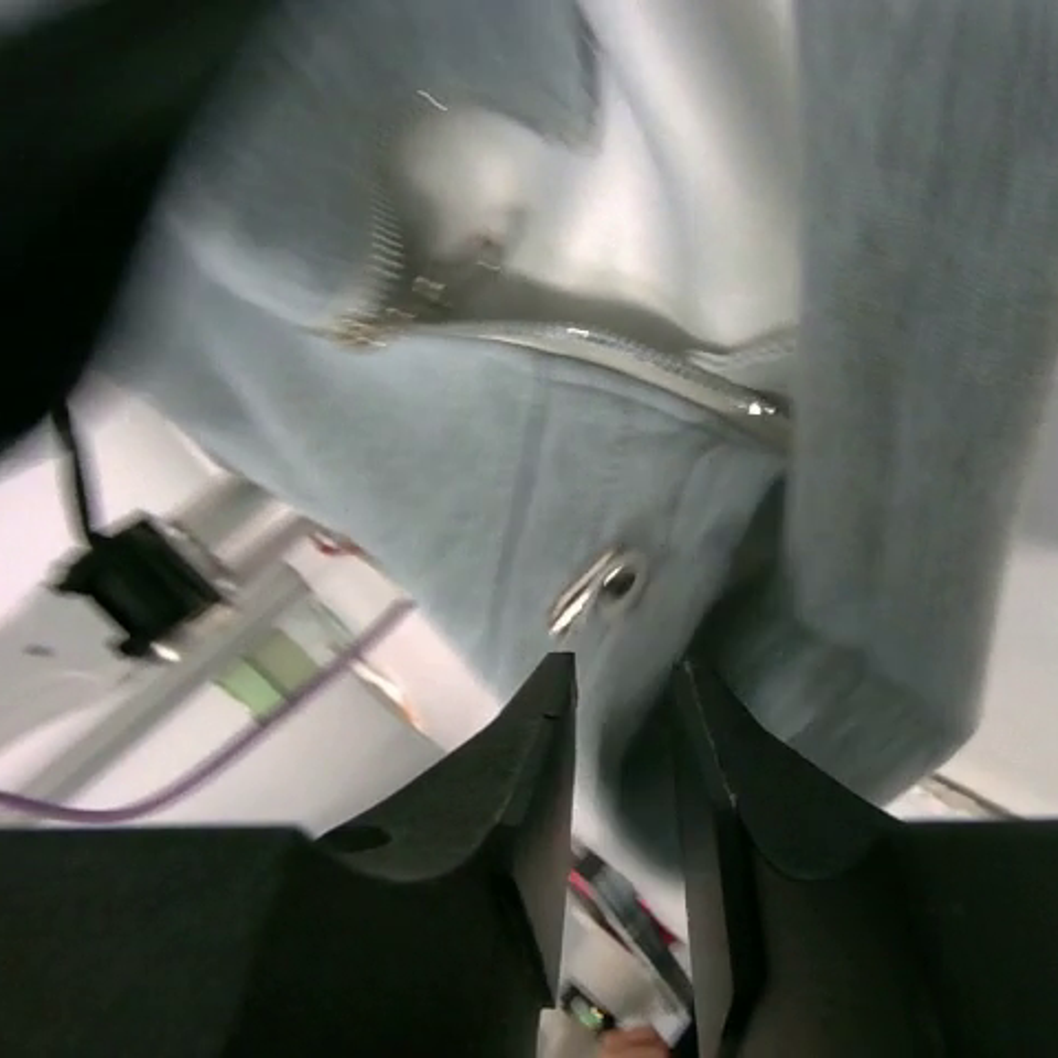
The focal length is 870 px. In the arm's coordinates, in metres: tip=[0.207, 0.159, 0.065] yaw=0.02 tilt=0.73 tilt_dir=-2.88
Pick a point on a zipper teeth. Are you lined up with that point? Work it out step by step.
Zipper teeth: pixel (580, 349)
Where the gripper would land if it went straight down: (738, 544)
Gap right in the image ≈ -0.058 m
Gap up in the image ≈ -0.003 m
Image right, in the arm's axes = (cos(yaw), sin(yaw)) = (cos(0.02), sin(0.02)) = (1.000, 0.020)
Image up, in the arm's axes = (-sin(yaw), cos(yaw)) = (-0.020, 1.000)
Move = gap right × image right + gap up × image up = -0.058 × (1.000, 0.020) + (-0.003) × (-0.020, 1.000) = (-0.058, -0.004) m
New position = tip + move = (0.207, 0.159) + (-0.058, -0.004) = (0.149, 0.155) m
Length of the move = √((-0.058)² + (-0.004)²) = 0.058 m
Lined up (within 0.02 m)? 0.058 ≥ 0.02, so no
